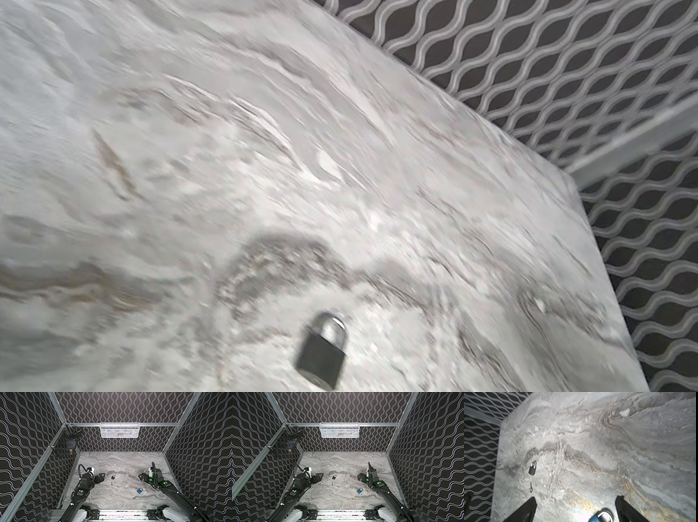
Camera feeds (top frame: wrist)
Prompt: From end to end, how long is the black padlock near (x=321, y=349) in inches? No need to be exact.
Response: 2 in

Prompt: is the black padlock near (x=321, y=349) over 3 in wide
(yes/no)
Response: No

